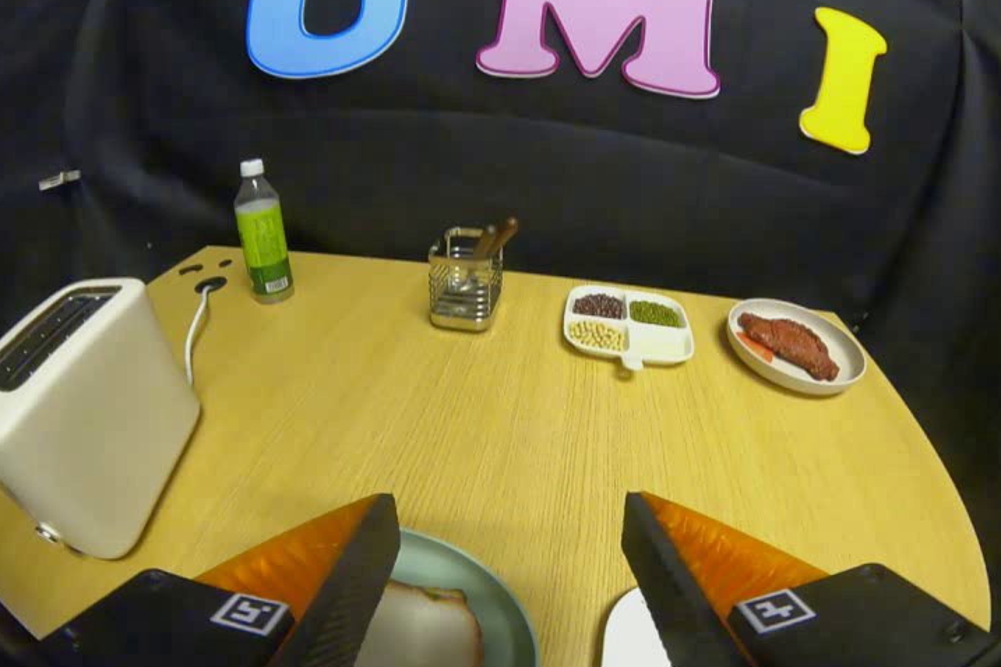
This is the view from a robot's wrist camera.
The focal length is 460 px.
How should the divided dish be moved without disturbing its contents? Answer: It should be gripped by its rim and kept level so that the beans do not spill or mix.
Jaw opening for the metal holder located at x=468, y=281 in cm? A rough figure will do. Reply in plain English. Answer: 9 cm, roughly.
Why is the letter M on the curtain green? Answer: The letter M is not green; it is pink.
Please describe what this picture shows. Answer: A gripper with orange and black fingers is positioned over a wooden table holding a toaster, a bottle, a wire basket with utensils, and several dishes of food, with colorful letters on a black curtain behind it.
